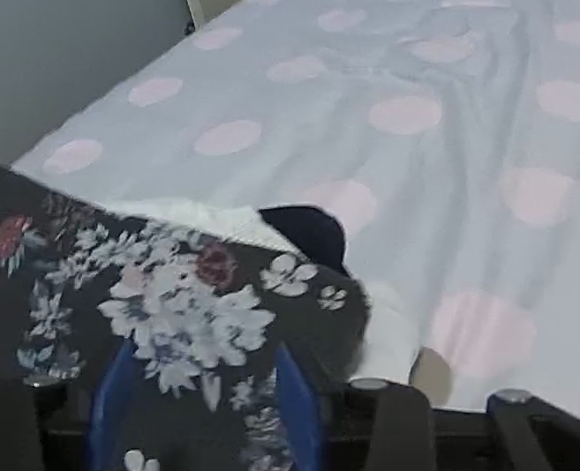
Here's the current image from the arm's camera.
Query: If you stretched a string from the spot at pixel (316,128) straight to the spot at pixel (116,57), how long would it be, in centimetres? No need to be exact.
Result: Approximately 122 centimetres.
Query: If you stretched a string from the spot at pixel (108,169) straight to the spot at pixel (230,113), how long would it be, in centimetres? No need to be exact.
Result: Approximately 14 centimetres.
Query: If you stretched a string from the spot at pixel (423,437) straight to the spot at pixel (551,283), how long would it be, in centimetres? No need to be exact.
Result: Approximately 38 centimetres.
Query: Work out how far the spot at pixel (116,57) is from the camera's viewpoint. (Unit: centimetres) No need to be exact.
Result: Approximately 170 centimetres.
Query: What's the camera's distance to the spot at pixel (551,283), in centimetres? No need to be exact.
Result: Approximately 43 centimetres.
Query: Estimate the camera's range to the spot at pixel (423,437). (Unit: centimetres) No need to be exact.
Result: Approximately 8 centimetres.
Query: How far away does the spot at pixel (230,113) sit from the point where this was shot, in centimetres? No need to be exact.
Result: Approximately 70 centimetres.
